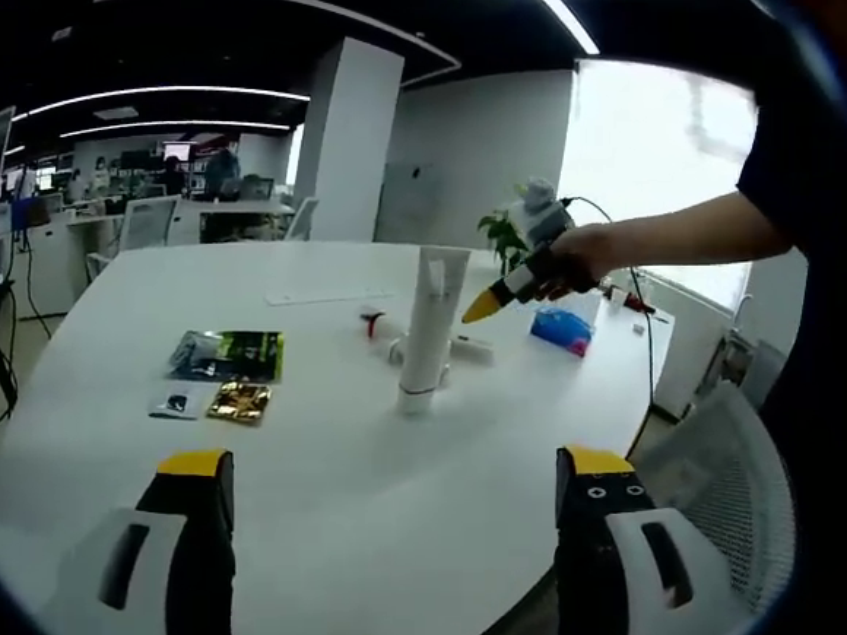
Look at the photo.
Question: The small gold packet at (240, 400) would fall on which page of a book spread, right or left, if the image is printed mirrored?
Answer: right

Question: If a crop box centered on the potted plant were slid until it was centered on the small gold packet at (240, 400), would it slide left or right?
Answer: left

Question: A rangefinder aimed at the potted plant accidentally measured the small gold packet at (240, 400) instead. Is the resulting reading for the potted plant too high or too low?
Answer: too low

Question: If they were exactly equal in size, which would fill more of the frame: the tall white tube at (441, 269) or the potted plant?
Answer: the tall white tube

